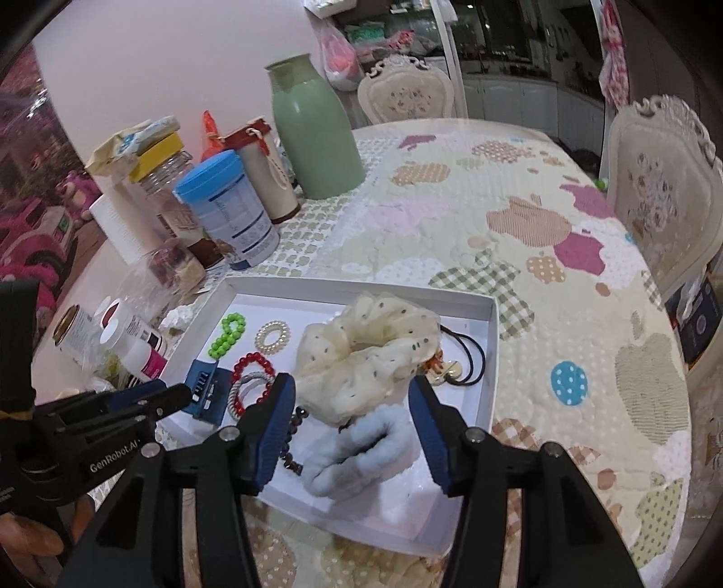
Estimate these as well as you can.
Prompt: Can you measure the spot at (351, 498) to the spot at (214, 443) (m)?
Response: Roughly 0.15 meters

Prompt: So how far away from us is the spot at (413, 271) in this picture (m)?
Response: Roughly 0.31 meters

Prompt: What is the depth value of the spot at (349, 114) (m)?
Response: Roughly 1.22 meters

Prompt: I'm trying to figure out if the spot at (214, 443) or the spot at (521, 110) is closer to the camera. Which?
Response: The spot at (214, 443)

